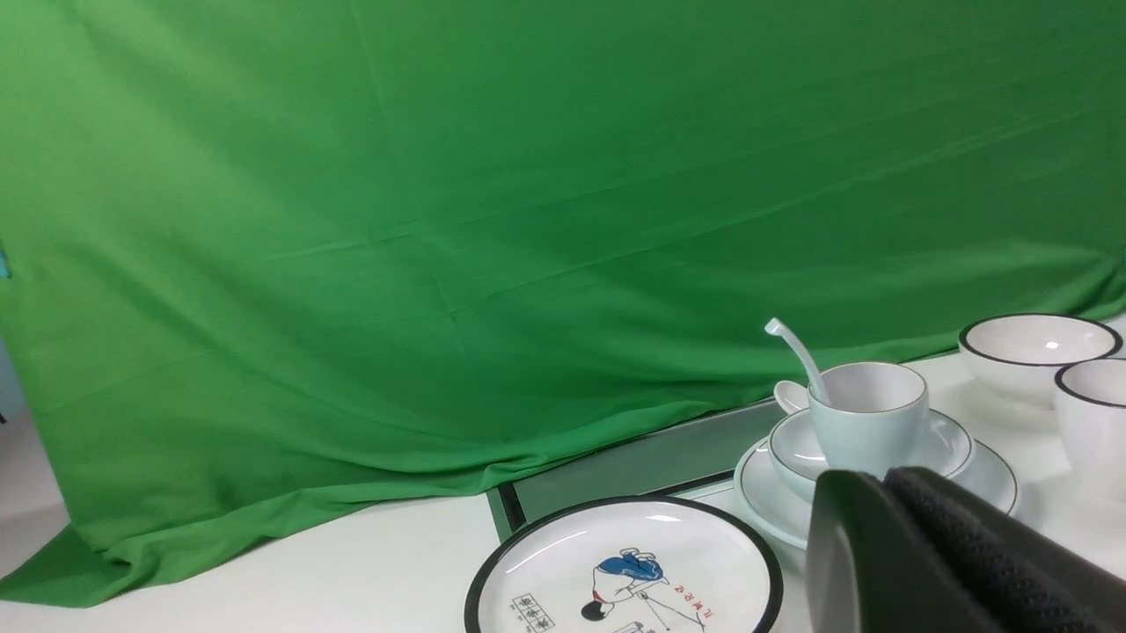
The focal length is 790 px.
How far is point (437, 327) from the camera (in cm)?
64.6
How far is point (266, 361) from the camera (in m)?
0.624
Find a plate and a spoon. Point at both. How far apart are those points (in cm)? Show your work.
Plate: pixel (631, 563), depth ~ 52.3 cm
Spoon: pixel (811, 366), depth ~ 51.8 cm
Difference in the image plane ~ 17.5 cm
Depth difference = 52.3 - 51.8 = 0.5 cm
Distance = sqrt(difference in the image plane**2 + depth difference**2) = sqrt(17.5**2 + 0.5**2) = 17.5 cm
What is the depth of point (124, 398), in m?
0.615
